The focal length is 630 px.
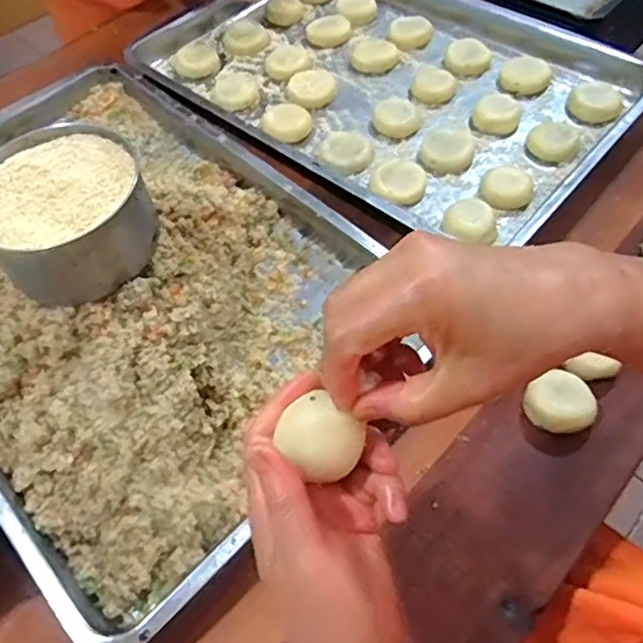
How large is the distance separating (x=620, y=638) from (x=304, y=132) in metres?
0.580

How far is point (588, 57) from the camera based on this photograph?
0.779 metres

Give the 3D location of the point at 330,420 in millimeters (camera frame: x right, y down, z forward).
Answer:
(4, 47, 314)

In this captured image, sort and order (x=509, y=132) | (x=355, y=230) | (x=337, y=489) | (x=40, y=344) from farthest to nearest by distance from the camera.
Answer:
(x=509, y=132) > (x=355, y=230) > (x=40, y=344) > (x=337, y=489)

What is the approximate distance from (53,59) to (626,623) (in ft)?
3.130

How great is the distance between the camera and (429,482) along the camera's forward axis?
53.9 centimetres

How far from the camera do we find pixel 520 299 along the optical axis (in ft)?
0.912

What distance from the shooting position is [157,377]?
0.515m

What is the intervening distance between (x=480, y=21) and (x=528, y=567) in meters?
0.701

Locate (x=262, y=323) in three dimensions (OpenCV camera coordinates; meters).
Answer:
(-0.057, 0.001, 0.613)

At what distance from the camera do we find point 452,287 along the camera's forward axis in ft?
0.878

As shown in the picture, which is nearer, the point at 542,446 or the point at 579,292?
the point at 579,292

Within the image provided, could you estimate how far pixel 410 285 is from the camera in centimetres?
26.9

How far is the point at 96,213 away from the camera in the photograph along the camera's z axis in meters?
0.503

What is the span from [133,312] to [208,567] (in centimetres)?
20.4

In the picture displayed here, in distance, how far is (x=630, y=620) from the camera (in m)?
0.511

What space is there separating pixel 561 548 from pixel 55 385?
416 mm

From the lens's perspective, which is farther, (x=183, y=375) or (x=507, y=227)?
(x=507, y=227)

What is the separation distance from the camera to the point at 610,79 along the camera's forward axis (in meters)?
0.784

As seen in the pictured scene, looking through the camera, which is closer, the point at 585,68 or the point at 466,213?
the point at 466,213

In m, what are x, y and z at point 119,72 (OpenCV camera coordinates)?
(-0.266, -0.327, 0.792)

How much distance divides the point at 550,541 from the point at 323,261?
0.317 meters

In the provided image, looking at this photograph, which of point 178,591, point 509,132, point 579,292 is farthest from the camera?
point 509,132
